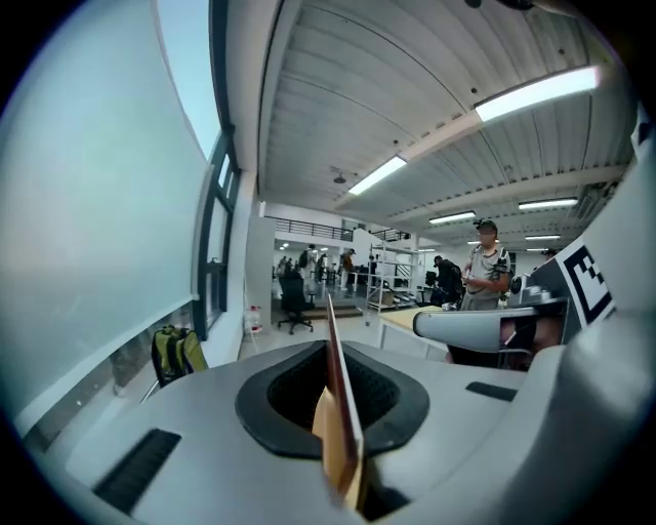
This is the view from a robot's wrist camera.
Question: Please identify which of pixel [366, 126] and pixel [254, 193] is nearest the camera.
Answer: Pixel [366, 126]

Question: Please identify which of pixel [411, 245] and pixel [271, 183] is nearest the camera.
Answer: Pixel [271, 183]

Question: Please identify which of pixel [425, 199] and pixel [377, 180] is nearest the camera.
Answer: Pixel [377, 180]

